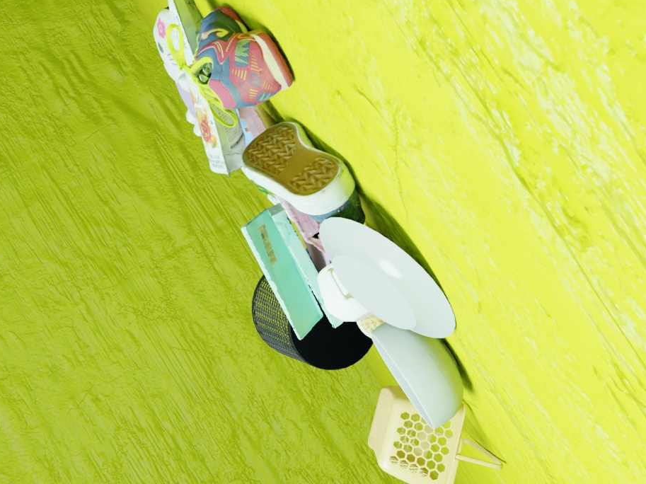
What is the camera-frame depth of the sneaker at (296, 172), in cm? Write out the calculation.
Opposite edges: (249, 142), (364, 222)
Actual size parallel to the image plane ≈ 15.9 cm
Size in pixels = sqrt((364 - 249)^2 + (222 - 142)^2) = 140 px
Focal length ≈ 650 px
Depth = focal length * actual size / size in pixels = 650 * 15.9 / 140 = 73.8 cm
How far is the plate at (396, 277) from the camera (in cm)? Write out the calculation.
Opposite edges: (322, 223), (446, 337)
Actual size parallel to the image plane ≈ 17.2 cm
Size in pixels = sqrt((446 - 322)^2 + (337 - 223)^2) = 168 px
Depth = focal length * actual size / size in pixels = 650 * 17.2 / 168 = 66.5 cm
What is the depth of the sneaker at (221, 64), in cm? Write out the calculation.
Opposite edges: (206, 15), (260, 104)
Actual size parallel to the image plane ≈ 11.3 cm
Size in pixels = sqrt((260 - 206)^2 + (104 - 15)^2) = 104 px
Depth = focal length * actual size / size in pixels = 650 * 11.3 / 104 = 70.6 cm
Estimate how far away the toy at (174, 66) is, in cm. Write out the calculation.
Opposite edges: (166, 7), (196, 135)
Actual size parallel to the image plane ≈ 21.7 cm
Size in pixels = sqrt((196 - 166)^2 + (135 - 7)^2) = 131 px
Depth = focal length * actual size / size in pixels = 650 * 21.7 / 131 = 107.7 cm
